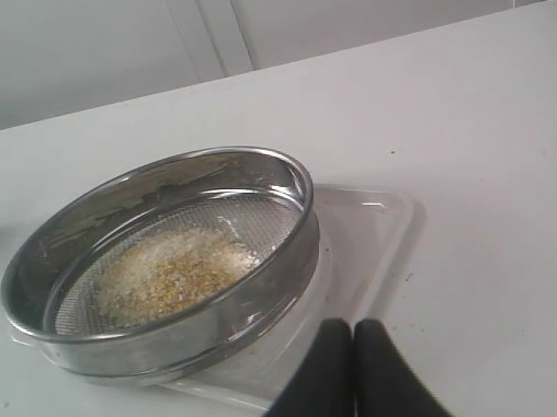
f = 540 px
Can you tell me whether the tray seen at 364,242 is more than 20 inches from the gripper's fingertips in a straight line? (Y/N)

N

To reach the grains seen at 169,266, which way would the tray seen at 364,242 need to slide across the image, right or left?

Left

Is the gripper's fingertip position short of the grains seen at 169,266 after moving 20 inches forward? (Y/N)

N

